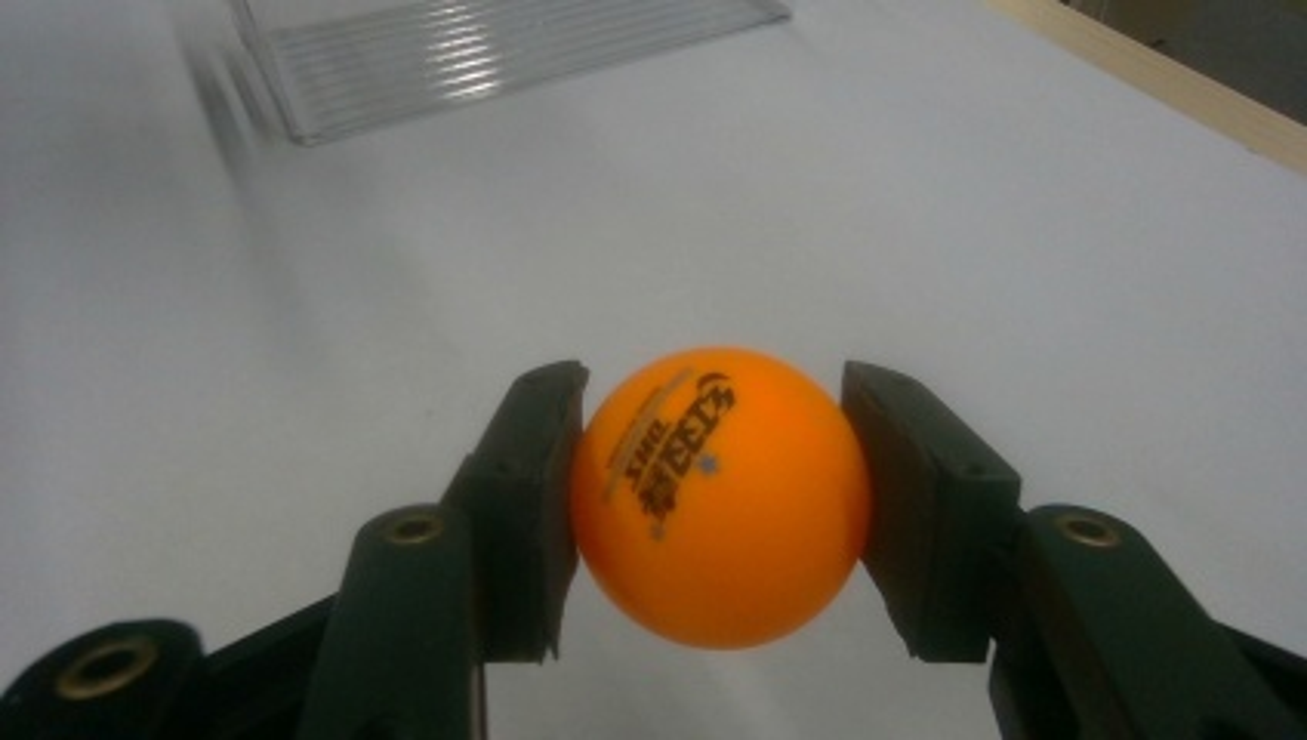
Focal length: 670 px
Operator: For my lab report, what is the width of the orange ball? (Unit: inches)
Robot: Approx. 1.4 inches
